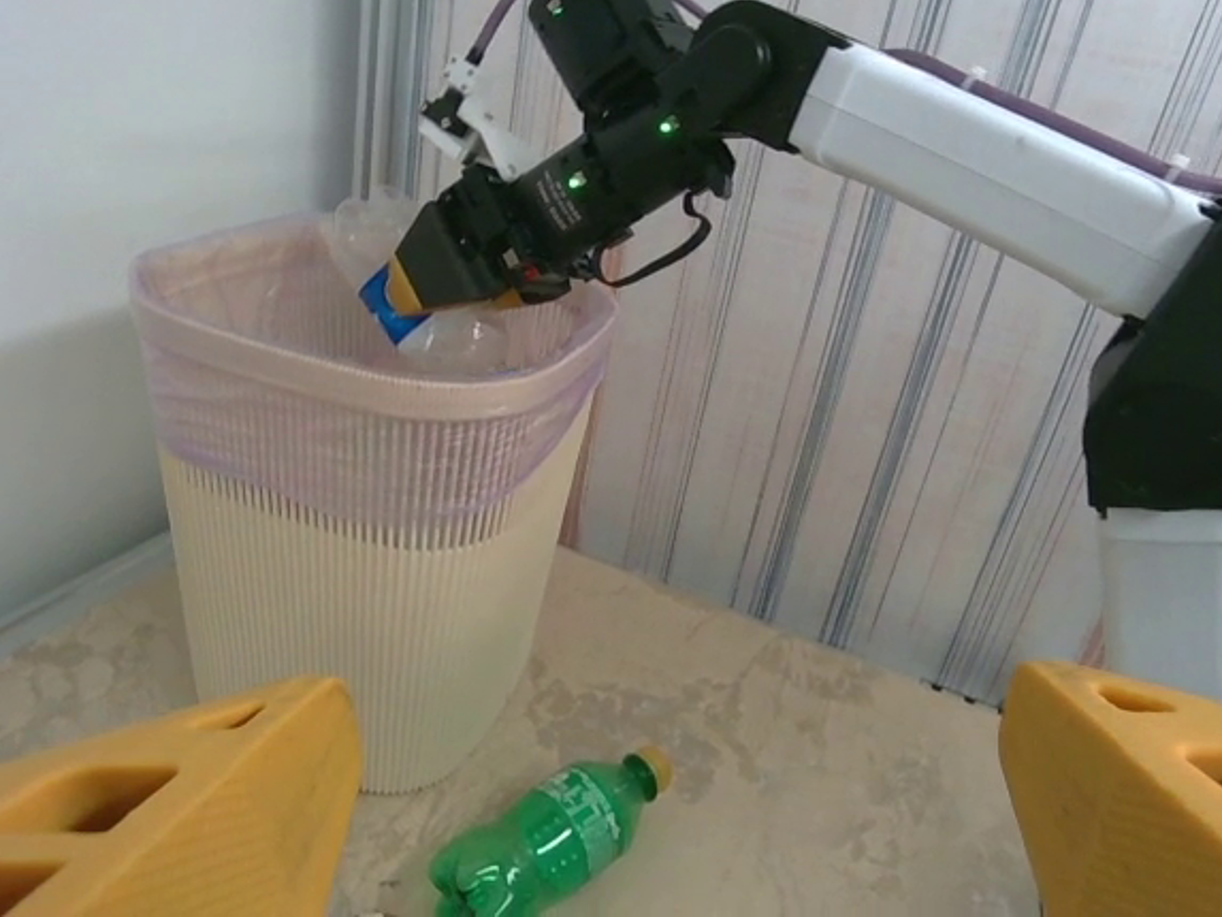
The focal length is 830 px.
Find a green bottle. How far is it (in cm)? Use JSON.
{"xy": [515, 864], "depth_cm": 44.3}
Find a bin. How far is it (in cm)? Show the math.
Position in the image: (367, 506)
Edges: (161, 457), (552, 556)
Span in the image = sqrt((552 - 161)^2 + (556 - 457)^2) = 403 px
True span ≈ 22.4 cm
Depth = focal length * true span / span in the image = 830 * 22.4 / 403 = 46.1 cm
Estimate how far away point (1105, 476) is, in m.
0.366
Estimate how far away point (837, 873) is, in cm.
53.6
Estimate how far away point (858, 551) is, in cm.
78.5
